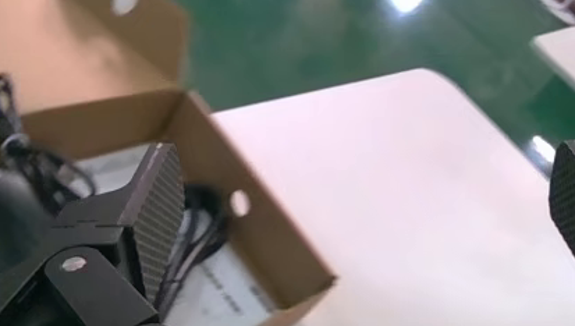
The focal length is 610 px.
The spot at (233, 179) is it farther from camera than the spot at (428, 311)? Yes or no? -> no
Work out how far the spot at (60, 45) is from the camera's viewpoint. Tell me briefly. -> Close to 41.8 centimetres.
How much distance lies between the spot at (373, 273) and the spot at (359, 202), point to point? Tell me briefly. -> Around 7.4 centimetres, point to point.
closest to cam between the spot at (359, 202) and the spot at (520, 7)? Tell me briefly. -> The spot at (359, 202), it seems.
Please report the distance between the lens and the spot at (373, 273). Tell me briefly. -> Maybe 49.8 centimetres.
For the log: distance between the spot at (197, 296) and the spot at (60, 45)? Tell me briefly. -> ~19.3 centimetres
